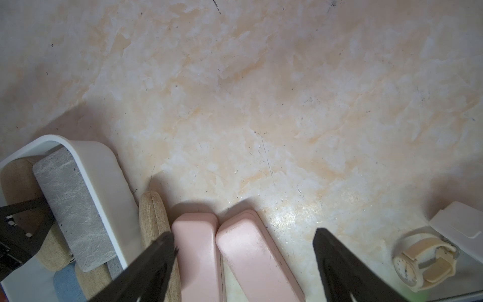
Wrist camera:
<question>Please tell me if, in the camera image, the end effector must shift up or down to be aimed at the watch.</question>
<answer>down</answer>
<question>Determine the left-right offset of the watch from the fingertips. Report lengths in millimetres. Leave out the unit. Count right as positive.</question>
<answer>210</answer>
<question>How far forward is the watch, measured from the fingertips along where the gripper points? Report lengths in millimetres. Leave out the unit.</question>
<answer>56</answer>
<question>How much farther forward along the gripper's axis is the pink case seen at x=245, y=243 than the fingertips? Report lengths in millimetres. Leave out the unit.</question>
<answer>96</answer>
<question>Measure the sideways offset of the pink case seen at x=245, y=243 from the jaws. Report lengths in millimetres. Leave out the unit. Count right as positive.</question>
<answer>3</answer>
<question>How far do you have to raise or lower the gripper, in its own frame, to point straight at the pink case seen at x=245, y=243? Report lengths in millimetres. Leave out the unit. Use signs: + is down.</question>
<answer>132</answer>
